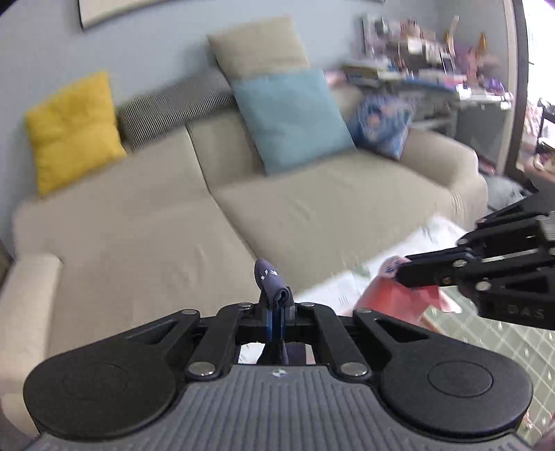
<question>Does pixel (x=310, y=280) appear deeper in the image than the cluttered desk at (x=434, y=76)?</question>
<answer>no</answer>
<question>distance the yellow cushion at (x=69, y=132) and the dark blue cloth at (x=269, y=278)</question>
<answer>roughly 43.6 in</answer>
<question>How far does the beige sofa at (x=312, y=205) lie from the point of view of this shot?</question>
<answer>roughly 30.3 in</answer>
<question>What distance is the dark blue cloth at (x=269, y=278) from the camera at?</question>
<answer>roughly 4.8 in</answer>
